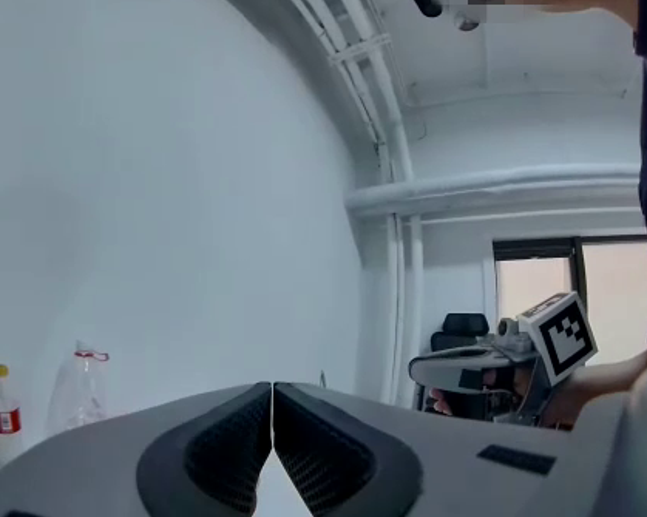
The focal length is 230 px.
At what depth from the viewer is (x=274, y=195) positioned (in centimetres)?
103.3

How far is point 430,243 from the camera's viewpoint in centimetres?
204.1

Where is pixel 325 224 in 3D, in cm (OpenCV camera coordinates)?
(1.3, -22.2, 152.3)

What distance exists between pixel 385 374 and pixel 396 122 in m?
2.09

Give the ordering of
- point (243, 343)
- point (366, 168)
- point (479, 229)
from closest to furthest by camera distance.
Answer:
1. point (243, 343)
2. point (479, 229)
3. point (366, 168)

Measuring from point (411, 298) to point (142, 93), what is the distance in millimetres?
2020

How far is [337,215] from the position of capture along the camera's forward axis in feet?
5.74

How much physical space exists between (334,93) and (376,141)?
615 mm

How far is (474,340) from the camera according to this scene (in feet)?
5.46

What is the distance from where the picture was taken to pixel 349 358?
72.02 inches

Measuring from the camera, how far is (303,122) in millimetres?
1378

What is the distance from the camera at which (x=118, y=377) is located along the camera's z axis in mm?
374

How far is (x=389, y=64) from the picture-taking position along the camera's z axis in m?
1.73

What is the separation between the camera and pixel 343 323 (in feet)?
5.64

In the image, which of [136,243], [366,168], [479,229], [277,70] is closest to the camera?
[136,243]

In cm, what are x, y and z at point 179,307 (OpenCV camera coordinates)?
(-40.1, 14.1, 56.5)

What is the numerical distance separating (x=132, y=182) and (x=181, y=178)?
0.531 feet

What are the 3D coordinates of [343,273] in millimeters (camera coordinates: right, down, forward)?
(152, 115, 1765)

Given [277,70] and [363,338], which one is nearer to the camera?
[277,70]

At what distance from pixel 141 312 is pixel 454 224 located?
7.451ft

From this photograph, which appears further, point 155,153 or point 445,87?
point 445,87

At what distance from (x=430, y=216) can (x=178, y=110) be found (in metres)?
2.05

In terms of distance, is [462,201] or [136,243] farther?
[462,201]
